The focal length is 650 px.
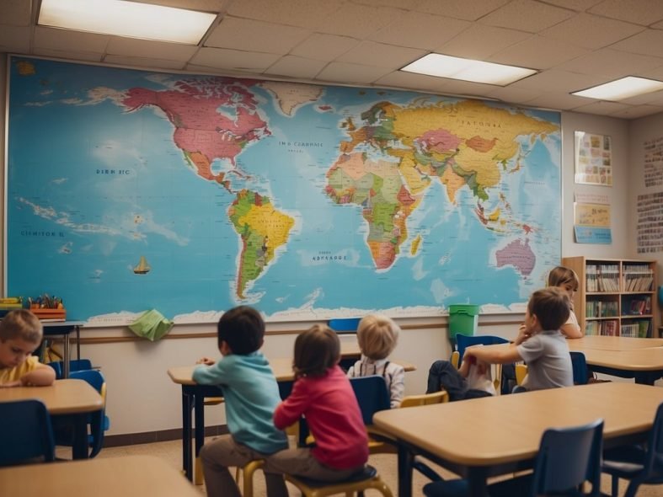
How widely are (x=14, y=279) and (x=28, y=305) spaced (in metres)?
0.22

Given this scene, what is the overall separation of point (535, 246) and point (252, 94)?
3.29m

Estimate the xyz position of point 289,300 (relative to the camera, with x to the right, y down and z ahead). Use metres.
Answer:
(-0.36, 0.45, 5.66)

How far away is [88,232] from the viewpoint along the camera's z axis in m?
5.09

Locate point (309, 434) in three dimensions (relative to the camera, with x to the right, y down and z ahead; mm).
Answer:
(-104, 891, 3140)

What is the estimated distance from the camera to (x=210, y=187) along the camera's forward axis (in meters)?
5.43

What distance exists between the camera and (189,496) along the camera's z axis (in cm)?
158

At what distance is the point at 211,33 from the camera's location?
464 cm

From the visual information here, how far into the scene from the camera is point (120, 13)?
4369 mm

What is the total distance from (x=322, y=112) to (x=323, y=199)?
2.56ft

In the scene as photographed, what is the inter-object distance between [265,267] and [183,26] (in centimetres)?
203

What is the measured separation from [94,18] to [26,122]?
107 centimetres

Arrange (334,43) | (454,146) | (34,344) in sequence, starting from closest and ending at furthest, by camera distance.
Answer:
(34,344) < (334,43) < (454,146)

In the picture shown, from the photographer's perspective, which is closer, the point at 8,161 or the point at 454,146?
the point at 8,161

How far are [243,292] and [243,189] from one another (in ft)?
2.83

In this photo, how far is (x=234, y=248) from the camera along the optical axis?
18.0 feet

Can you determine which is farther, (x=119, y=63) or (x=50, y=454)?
(x=119, y=63)

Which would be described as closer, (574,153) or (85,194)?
(85,194)

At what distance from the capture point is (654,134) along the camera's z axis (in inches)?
279

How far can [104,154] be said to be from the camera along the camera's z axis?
516 cm

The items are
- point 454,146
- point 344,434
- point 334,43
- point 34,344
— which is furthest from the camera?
point 454,146

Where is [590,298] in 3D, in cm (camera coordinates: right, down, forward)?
(278, 54, 688)

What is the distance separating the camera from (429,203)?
624 cm
